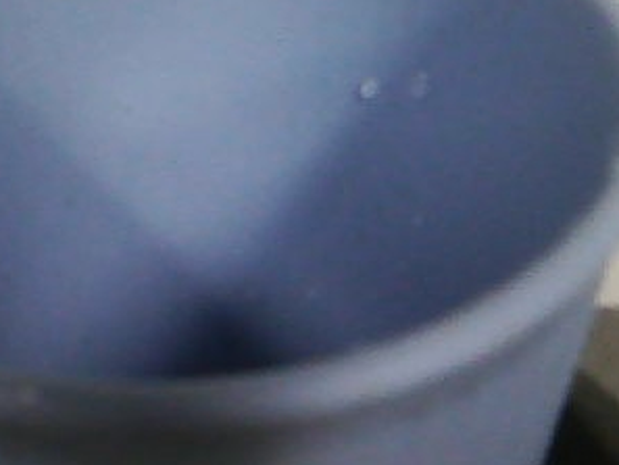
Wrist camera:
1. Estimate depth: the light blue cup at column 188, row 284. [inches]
6.3
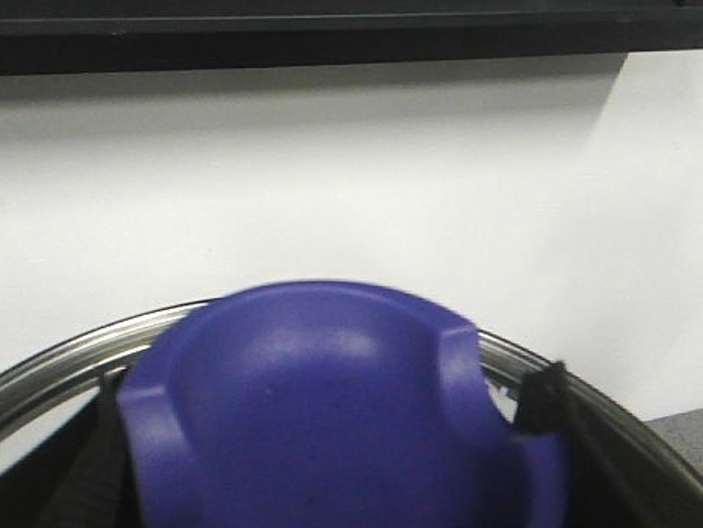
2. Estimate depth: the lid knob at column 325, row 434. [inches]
4.6
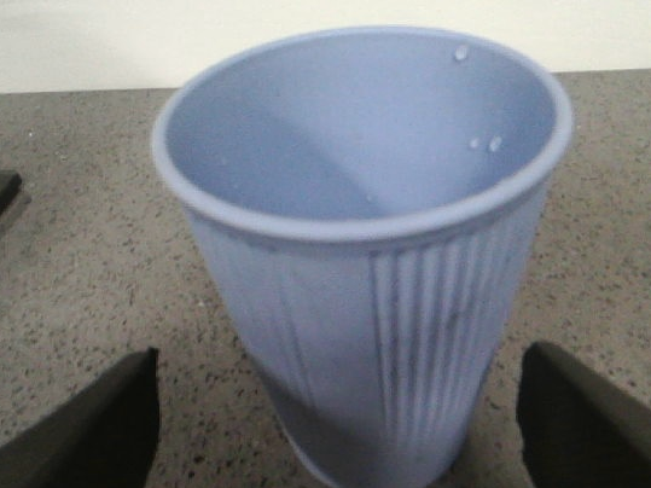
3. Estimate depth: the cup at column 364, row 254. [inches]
3.8
